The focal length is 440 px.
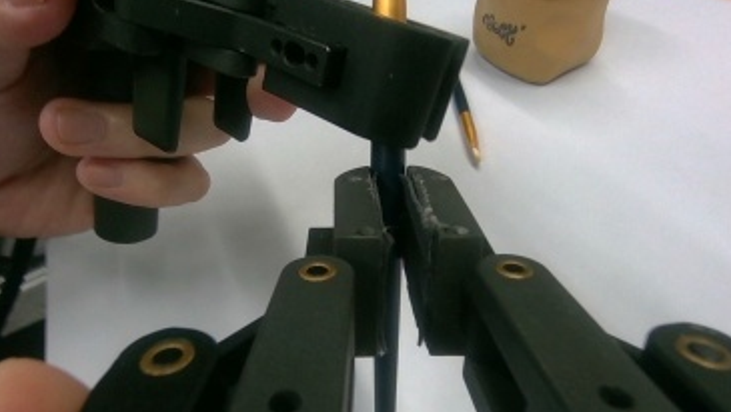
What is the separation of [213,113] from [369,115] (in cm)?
9.1

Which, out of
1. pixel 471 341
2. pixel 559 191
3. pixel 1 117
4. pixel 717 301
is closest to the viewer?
pixel 471 341

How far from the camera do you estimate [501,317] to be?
0.064 metres

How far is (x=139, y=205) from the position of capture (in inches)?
6.45

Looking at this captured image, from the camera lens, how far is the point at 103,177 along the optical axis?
152mm

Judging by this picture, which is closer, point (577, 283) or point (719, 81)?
point (577, 283)

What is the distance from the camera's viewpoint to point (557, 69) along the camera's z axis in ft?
0.929

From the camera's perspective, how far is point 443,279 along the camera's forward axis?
77 millimetres

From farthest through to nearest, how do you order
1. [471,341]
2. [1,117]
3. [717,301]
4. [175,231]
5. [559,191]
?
[175,231], [559,191], [717,301], [1,117], [471,341]

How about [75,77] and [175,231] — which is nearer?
[75,77]

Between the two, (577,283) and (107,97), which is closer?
(107,97)

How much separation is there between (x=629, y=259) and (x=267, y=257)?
174 millimetres

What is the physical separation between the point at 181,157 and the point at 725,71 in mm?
321

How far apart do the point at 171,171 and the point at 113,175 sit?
2.0 centimetres

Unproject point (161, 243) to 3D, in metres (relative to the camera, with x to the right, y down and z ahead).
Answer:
(-0.117, 0.021, 0.246)

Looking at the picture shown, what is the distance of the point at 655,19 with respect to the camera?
32.6 cm

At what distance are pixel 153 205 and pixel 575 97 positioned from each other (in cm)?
25.3

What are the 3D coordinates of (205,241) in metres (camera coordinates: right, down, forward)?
(-0.090, 0.020, 0.242)

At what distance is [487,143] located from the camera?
26.3 centimetres

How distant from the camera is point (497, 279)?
0.071m

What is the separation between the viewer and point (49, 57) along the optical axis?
14.4 centimetres

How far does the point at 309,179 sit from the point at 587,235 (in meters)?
0.154

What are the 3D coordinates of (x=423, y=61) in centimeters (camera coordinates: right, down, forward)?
(1.1, -2.8, 8.5)
